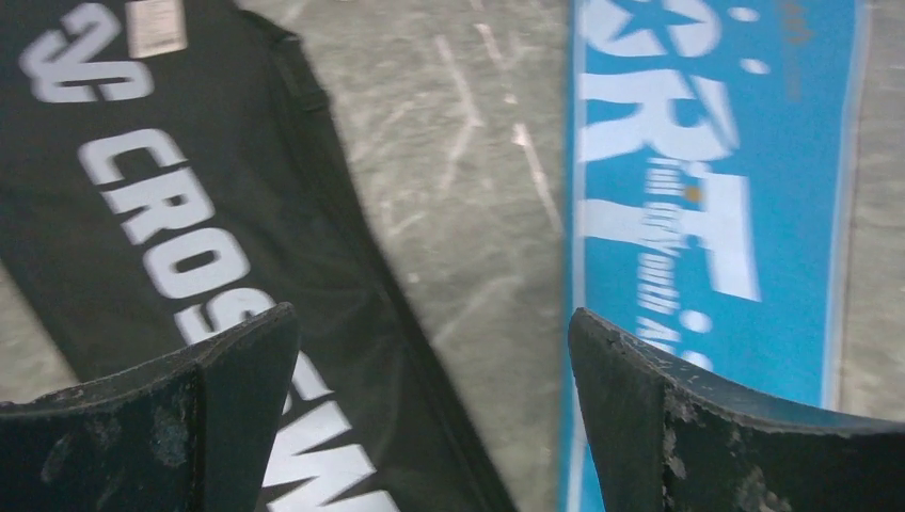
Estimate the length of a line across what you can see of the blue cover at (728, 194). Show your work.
Actual size ~ 17.5 cm
Opposite edges: (567, 181), (847, 204)
Size in pixels = sqrt((847 - 567)**2 + (204 - 181)**2) = 281 px
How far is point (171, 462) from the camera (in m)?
0.08
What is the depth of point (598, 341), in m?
0.12
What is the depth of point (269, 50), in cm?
34.3
